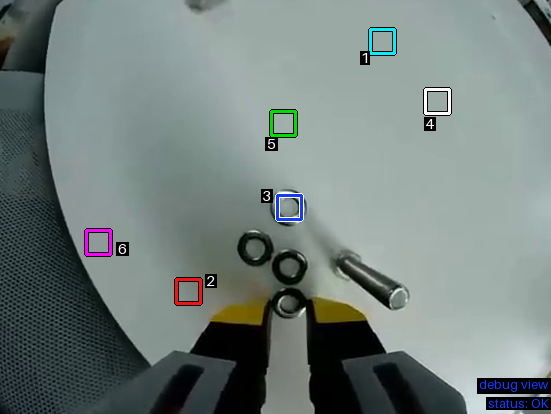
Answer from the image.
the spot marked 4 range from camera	5.0 inches
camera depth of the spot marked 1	5.0 inches
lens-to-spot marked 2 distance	4.8 inches
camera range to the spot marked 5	4.9 inches
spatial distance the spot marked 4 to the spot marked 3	5.4 inches
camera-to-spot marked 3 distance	4.9 inches
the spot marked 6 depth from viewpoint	4.8 inches
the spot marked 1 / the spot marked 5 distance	4.3 inches
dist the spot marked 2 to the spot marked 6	2.9 inches
